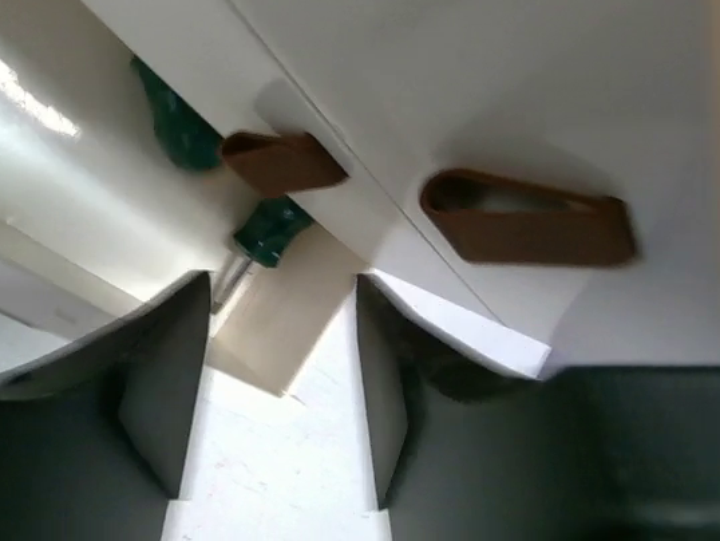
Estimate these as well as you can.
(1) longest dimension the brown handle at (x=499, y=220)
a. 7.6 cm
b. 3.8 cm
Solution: b. 3.8 cm
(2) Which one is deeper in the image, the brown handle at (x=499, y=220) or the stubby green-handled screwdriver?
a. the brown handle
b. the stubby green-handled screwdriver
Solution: b. the stubby green-handled screwdriver
